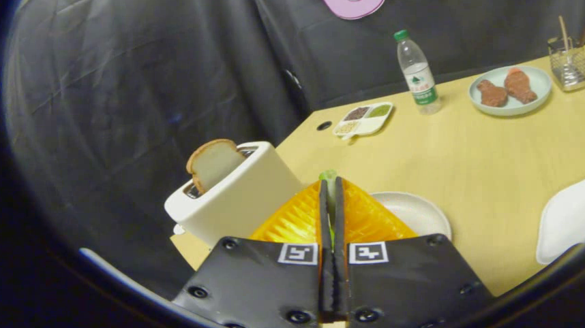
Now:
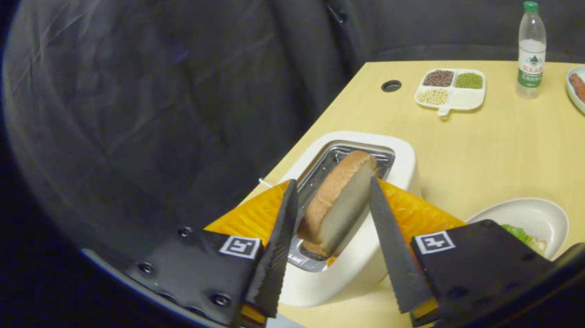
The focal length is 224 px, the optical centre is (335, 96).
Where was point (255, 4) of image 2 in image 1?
[220, 70]
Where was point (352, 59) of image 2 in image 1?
[307, 111]
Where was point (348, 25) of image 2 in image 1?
[299, 81]
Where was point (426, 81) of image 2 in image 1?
[346, 117]
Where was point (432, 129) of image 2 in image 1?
[340, 152]
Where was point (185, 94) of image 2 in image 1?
[172, 136]
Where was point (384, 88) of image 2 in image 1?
[318, 128]
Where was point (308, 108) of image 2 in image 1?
hidden
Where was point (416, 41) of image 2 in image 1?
[356, 86]
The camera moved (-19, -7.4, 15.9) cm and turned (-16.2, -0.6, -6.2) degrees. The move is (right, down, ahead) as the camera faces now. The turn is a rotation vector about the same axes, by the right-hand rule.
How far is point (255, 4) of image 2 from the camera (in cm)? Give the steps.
Same point in image 1: (220, 70)
Lens distortion: too large to triangulate
Depth by eye ≈ 62.1 cm
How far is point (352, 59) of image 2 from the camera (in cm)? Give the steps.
Same point in image 1: (307, 111)
Lens distortion: too large to triangulate
Depth by eye ≈ 94.7 cm
